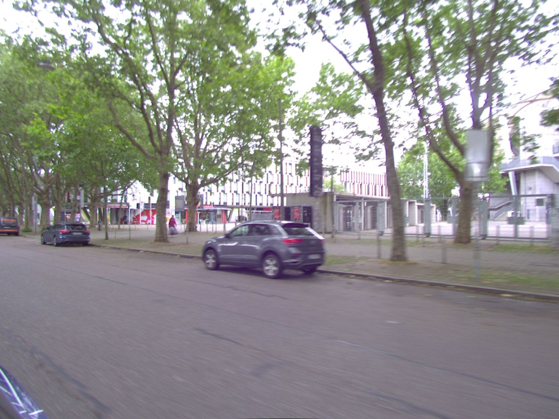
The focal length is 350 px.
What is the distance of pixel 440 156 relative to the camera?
15.5 meters

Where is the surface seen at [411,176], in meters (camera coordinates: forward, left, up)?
(67.99, -25.95, 6.36)

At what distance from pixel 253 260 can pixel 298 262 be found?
139 cm

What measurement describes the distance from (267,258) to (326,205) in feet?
63.3

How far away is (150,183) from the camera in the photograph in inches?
1629

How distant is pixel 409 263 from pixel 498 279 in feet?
8.69

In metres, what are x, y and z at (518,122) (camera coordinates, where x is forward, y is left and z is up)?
(16.80, -11.66, 4.11)

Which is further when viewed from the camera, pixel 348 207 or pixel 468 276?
pixel 348 207

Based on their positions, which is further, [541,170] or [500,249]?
[541,170]

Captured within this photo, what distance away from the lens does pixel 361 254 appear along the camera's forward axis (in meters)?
13.7

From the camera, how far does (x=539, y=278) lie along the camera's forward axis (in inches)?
321

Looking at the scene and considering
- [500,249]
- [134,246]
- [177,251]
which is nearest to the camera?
[500,249]

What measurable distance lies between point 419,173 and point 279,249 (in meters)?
64.9

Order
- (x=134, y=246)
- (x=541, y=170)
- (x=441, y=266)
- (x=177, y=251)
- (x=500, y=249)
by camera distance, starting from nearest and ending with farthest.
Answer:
(x=441, y=266) < (x=500, y=249) < (x=177, y=251) < (x=134, y=246) < (x=541, y=170)

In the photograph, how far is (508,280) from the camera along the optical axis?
316 inches

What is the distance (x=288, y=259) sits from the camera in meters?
8.81

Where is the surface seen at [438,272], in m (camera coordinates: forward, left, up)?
(9.28, -4.27, -1.64)

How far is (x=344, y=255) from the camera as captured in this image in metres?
13.3

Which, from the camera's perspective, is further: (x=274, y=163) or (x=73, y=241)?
(x=274, y=163)

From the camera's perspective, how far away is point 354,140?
64.9 feet

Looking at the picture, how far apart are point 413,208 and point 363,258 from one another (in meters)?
31.1

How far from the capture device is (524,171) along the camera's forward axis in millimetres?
65832

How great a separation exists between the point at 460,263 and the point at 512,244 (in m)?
6.66
